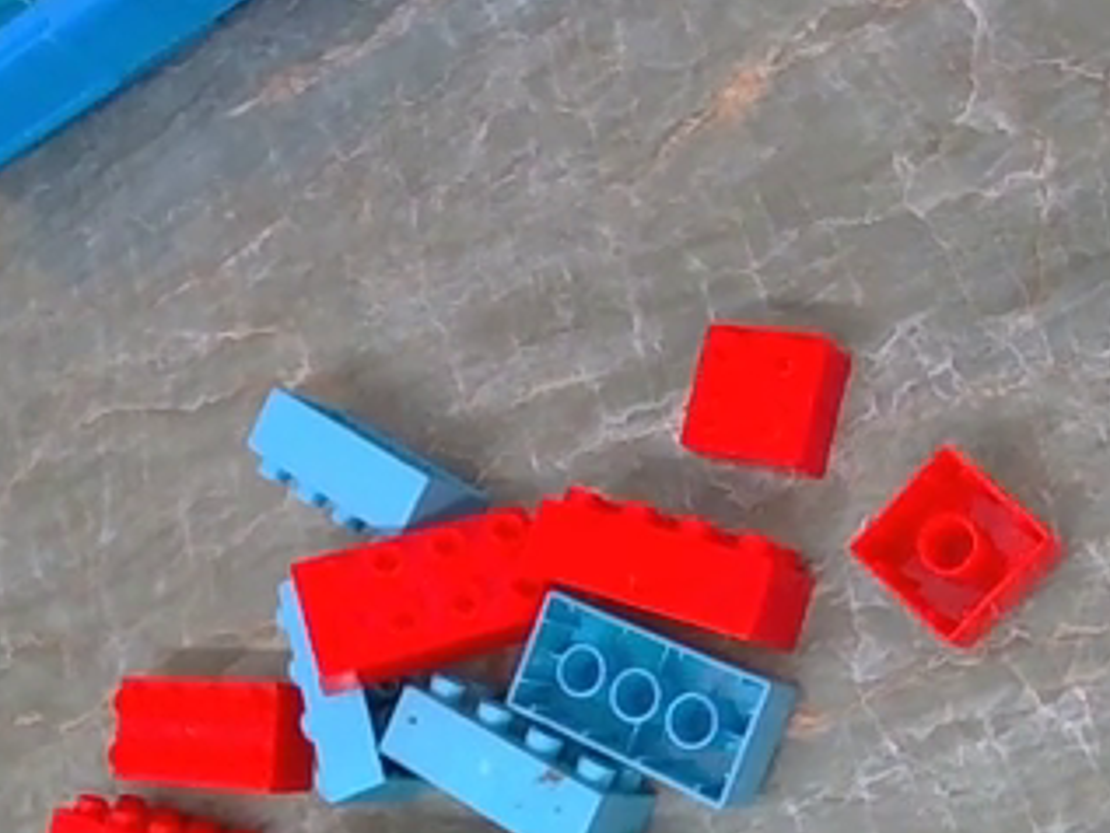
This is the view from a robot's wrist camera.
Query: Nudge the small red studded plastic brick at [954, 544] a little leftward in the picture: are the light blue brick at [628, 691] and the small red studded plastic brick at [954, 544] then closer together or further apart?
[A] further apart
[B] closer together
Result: B
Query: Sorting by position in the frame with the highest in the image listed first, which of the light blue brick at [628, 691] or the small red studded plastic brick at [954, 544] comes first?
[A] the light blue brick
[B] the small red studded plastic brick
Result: B
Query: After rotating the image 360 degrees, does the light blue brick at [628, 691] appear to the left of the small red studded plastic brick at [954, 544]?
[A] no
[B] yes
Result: B
